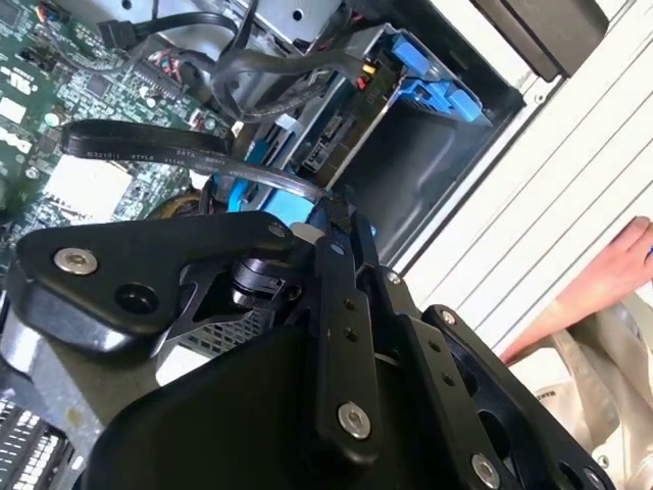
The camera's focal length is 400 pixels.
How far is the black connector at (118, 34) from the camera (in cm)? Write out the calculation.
Real span ≈ 2.0 cm
Endpoints: (102, 40), (135, 28)
Span in pixels = sqrt((135 - 102)^2 + (40 - 28)^2) = 35 px
Distance from the camera = focal length * real span / span in pixels = 400 * 2.0 / 35 = 22.9 cm
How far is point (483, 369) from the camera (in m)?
0.099
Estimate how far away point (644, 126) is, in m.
0.377
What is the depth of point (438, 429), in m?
0.070
